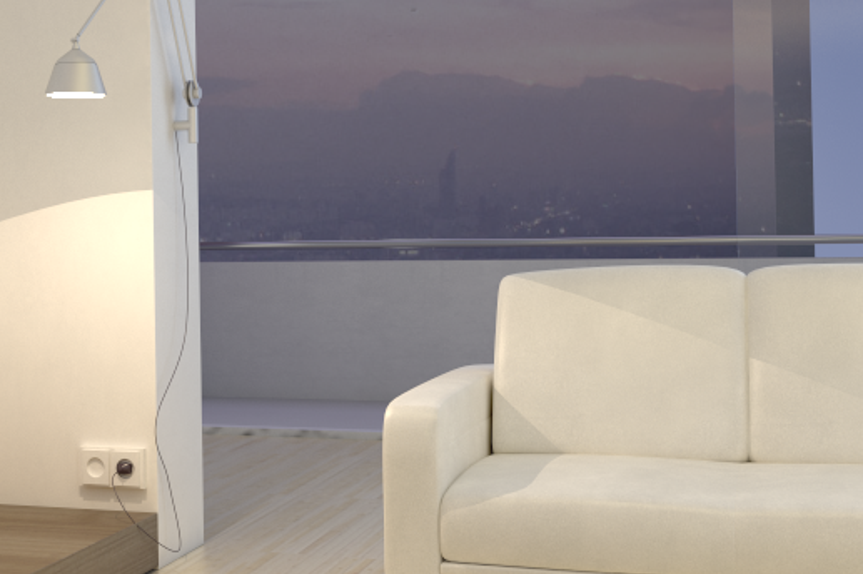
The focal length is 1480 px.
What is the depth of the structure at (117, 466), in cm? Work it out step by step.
Edge pixels: (80, 464), (145, 468)
Real size ≈ 19.0 cm
Size in the image = sqrt((145 - 80)^2 + (468 - 464)^2) = 65 px
Depth = focal length * real size / size in the image = 1480 * 19.0 / 65 = 432.6 cm
